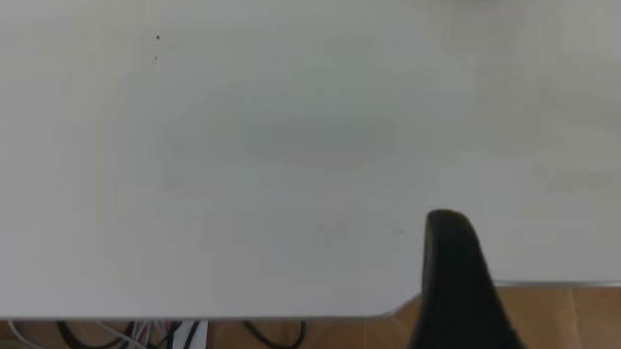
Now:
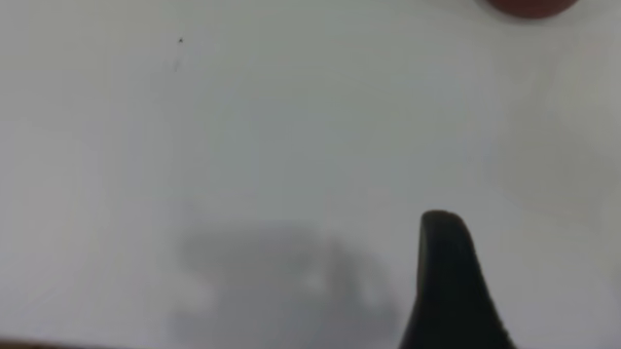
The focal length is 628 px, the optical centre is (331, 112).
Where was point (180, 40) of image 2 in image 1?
[156, 37]
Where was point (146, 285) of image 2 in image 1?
[131, 261]
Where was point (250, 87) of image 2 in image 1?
[226, 71]
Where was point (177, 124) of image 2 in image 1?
[157, 109]
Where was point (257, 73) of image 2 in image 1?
[233, 58]
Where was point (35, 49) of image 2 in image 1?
[18, 56]
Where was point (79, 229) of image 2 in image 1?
[62, 213]
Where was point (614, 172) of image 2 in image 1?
[577, 114]
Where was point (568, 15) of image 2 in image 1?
out of view
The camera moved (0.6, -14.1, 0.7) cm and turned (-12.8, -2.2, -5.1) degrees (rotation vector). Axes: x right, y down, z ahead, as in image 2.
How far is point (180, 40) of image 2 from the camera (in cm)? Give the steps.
In image 1: (156, 37)
Lens distortion: small
Without the rotation = (156, 37) rotated by (12.8, 2.2, 5.1) degrees = (187, -125)
Parallax in y = -125 − 40 = -165 px
Pixels from centre = -125 − 112 = -237 px
Depth = (focal length × move down − pixels from centre × move ahead) / parallax = (628 × (-14.1) − (-237) × 0.7) / (-165) = (-8854.8 − (-165.9)) / (-165) = -8688.9 / (-165) = 52.7 cm
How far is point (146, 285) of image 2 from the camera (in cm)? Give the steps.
In image 1: (131, 261)
Lens distortion: small
Without the rotation = (131, 261) rotated by (12.8, 2.2, 5.1) degrees = (156, 101)
Parallax in y = 101 − 285 = -184 px
Pixels from centre = 101 − 112 = -11 px
Depth = (focal length × move down − pixels from centre × move ahead) / parallax = (628 × (-14.1) − (-11) × 0.7) / (-184) = (-8854.8 − (-7.7)) / (-184) = -8847.1 / (-184) = 48.1 cm
